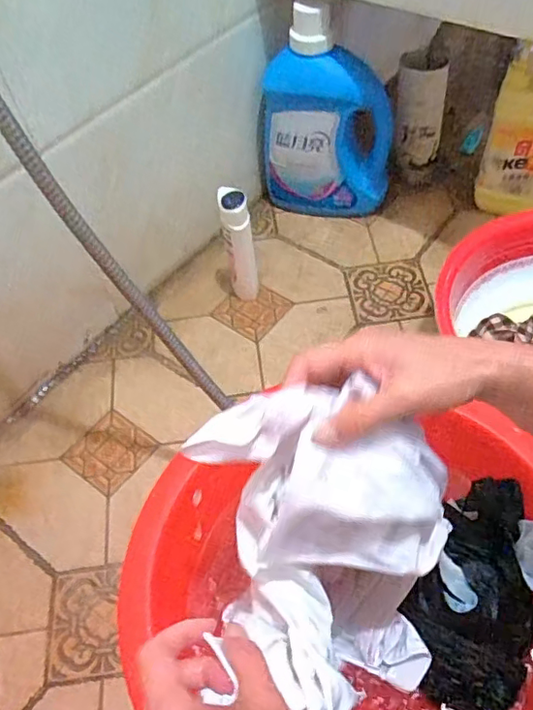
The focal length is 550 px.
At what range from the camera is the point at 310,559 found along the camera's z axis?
0.40 meters

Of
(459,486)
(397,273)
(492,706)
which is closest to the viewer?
(492,706)

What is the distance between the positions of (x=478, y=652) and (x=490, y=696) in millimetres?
40

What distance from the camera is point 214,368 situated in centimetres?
81.3

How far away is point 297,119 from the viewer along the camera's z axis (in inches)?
32.99

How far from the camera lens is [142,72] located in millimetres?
728

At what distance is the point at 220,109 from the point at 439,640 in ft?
2.42

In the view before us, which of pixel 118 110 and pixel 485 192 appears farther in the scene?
pixel 485 192

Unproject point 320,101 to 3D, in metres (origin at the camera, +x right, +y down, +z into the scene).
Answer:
(0.077, -0.354, 0.812)

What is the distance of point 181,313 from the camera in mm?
851

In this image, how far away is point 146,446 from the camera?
0.73m

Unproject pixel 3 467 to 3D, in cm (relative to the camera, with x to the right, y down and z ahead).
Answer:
(-34.0, 14.7, 72.4)

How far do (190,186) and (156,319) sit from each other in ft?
1.34

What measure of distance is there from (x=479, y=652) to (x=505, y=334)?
0.40 m

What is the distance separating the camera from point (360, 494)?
1.159 feet

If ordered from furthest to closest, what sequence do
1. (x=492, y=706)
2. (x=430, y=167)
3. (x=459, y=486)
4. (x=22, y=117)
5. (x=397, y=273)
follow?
(x=430, y=167)
(x=397, y=273)
(x=22, y=117)
(x=459, y=486)
(x=492, y=706)

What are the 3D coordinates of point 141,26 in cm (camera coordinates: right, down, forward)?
(-14.5, -38.4, 69.8)

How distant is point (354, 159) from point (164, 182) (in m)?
0.29

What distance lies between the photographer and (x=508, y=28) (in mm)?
681

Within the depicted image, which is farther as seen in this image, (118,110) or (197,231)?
(197,231)

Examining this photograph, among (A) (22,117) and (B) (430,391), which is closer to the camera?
(B) (430,391)

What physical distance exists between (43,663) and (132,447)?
264 millimetres

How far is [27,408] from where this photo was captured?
0.77m
